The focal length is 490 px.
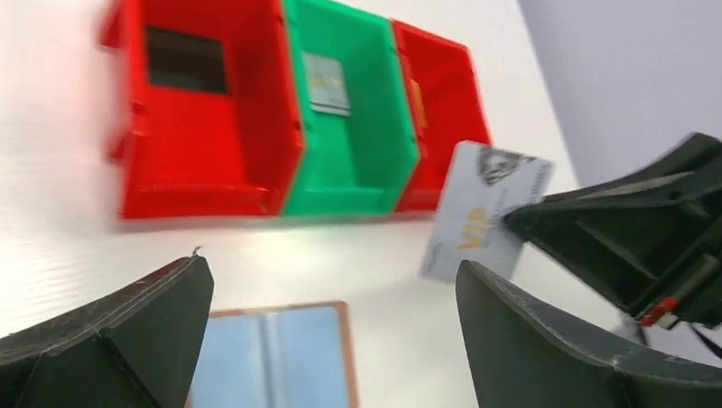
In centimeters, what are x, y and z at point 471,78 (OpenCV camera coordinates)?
(11.9, -13.6, 53.1)

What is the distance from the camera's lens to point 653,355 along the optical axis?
0.255 ft

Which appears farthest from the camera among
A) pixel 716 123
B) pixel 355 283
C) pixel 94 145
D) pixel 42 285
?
pixel 716 123

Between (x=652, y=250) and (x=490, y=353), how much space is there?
0.188 meters

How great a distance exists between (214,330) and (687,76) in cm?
72.6

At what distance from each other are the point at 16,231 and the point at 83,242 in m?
0.038

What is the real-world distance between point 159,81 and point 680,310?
376 millimetres

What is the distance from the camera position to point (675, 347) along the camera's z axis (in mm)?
746

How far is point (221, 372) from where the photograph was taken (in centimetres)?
34.3

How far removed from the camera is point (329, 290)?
428mm

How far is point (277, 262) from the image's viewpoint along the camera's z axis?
0.401 metres

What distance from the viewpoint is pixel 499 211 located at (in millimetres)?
265

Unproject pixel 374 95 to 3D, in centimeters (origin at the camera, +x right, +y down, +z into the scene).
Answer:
(1.2, -10.4, 46.4)

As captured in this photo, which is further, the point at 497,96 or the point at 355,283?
the point at 497,96

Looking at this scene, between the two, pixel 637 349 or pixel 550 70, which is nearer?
pixel 637 349

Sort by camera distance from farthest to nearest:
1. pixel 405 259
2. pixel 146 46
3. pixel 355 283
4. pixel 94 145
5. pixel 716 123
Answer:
1. pixel 716 123
2. pixel 405 259
3. pixel 355 283
4. pixel 146 46
5. pixel 94 145

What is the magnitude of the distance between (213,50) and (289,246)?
0.594 ft

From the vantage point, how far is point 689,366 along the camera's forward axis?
7.2 cm

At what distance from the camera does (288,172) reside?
14.13 inches

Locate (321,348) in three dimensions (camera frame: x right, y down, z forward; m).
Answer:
(-0.033, 0.121, 0.403)

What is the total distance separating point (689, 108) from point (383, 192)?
1.763 ft

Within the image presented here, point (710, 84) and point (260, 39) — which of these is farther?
point (710, 84)

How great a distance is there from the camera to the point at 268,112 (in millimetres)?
378
